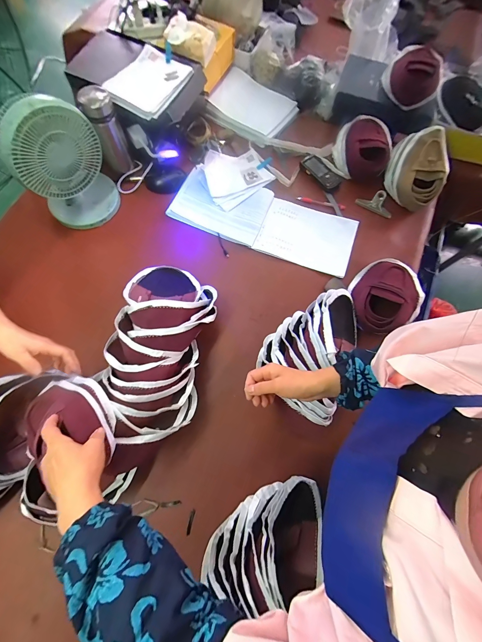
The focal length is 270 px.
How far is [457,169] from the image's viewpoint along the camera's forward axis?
1.06 meters

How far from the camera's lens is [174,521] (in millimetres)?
607

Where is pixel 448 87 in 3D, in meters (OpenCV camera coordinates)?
(0.661, -0.745, 0.856)

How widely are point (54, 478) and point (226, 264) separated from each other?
640 mm

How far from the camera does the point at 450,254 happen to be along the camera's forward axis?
75.73 inches

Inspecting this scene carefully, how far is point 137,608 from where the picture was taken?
27.1 centimetres

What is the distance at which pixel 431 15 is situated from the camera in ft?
4.38

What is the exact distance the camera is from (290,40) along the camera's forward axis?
1.21m

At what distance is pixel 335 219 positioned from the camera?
0.88 metres

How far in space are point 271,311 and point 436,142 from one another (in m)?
0.73

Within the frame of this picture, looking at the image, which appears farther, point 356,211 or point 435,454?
point 356,211

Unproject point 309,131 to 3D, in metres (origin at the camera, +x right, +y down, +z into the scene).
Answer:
(0.282, -0.778, 1.105)

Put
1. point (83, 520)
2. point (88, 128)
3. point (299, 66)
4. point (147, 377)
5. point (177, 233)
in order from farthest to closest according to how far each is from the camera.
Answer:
point (299, 66)
point (177, 233)
point (88, 128)
point (147, 377)
point (83, 520)

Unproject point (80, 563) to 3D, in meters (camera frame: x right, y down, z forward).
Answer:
(-0.169, 0.255, 0.283)

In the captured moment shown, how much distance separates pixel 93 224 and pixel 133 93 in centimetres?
38.9

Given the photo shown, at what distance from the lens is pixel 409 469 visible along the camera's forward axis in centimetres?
23.1

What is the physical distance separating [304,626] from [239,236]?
80.4 centimetres

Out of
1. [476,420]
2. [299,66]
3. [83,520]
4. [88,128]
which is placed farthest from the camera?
[299,66]

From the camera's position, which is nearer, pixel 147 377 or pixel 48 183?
pixel 147 377

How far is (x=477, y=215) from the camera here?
123.5cm

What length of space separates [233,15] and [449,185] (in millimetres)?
1055

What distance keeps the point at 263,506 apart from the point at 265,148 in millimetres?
1072

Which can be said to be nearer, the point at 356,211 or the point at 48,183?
the point at 48,183
